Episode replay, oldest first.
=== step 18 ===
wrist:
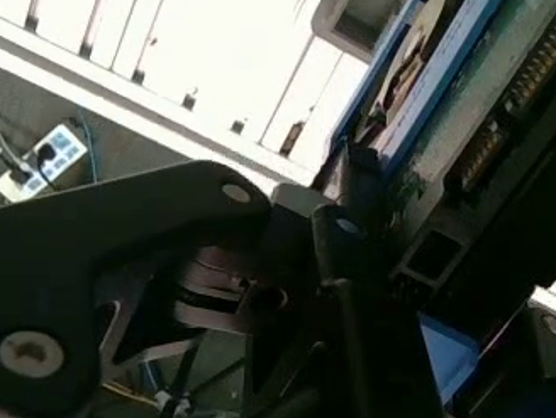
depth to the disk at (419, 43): 17 centimetres
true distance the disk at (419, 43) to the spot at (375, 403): 12 centimetres
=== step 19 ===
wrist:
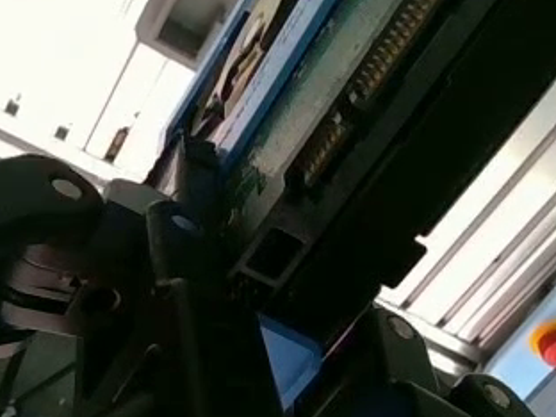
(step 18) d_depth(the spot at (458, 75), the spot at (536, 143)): 3 centimetres
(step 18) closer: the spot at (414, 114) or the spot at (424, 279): the spot at (424, 279)
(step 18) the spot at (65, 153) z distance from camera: 150 centimetres
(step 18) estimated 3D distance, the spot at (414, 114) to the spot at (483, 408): 6 centimetres
